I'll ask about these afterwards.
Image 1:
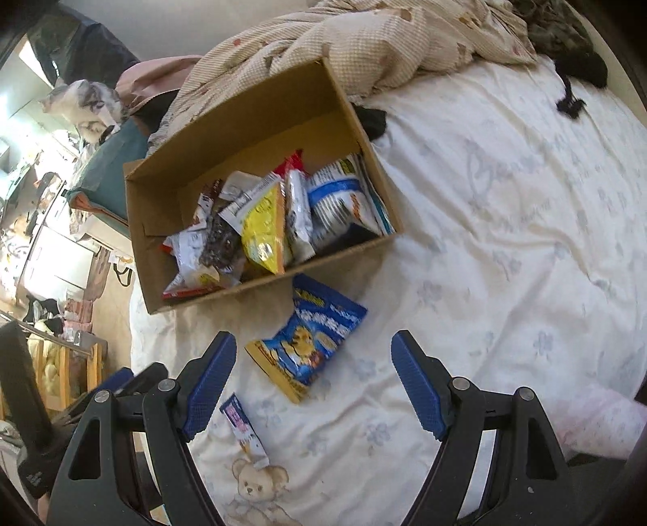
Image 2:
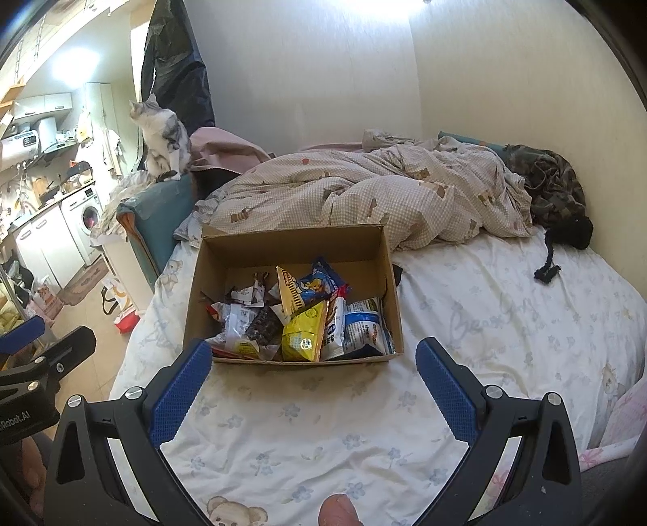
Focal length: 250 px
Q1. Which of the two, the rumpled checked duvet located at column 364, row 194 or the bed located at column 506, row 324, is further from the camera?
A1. the rumpled checked duvet

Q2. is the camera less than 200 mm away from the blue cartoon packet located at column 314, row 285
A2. nope

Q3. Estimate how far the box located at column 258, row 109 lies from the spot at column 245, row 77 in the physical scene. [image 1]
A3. 314 mm

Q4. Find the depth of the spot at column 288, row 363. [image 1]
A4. 216 mm

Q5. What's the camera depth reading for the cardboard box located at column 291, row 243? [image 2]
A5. 385 mm

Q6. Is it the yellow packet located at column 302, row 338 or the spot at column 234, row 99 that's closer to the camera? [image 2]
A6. the yellow packet located at column 302, row 338

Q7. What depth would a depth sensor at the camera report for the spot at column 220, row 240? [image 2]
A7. 371 mm

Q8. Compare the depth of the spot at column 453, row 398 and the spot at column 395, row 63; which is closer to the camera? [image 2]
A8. the spot at column 453, row 398

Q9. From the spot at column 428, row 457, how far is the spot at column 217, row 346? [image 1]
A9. 196 mm

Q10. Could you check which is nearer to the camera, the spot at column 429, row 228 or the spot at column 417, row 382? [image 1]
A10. the spot at column 417, row 382

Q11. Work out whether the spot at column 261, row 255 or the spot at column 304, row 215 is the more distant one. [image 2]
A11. the spot at column 304, row 215

